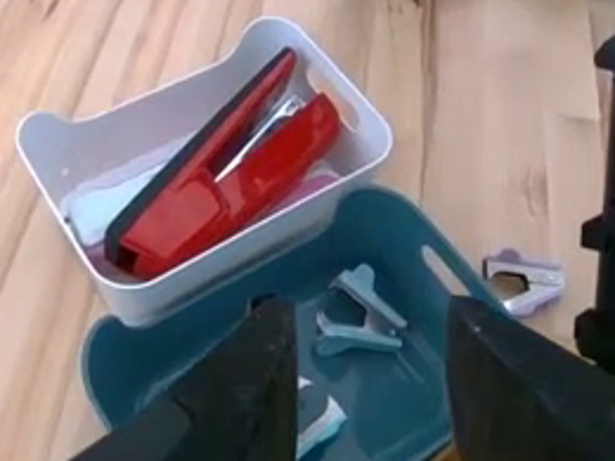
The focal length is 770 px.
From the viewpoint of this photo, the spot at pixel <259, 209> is 451 millimeters away.
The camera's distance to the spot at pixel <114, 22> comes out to 607 millimeters.
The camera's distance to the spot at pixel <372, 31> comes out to 627 millimeters.
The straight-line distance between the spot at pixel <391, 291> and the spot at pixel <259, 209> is 97 millimeters.
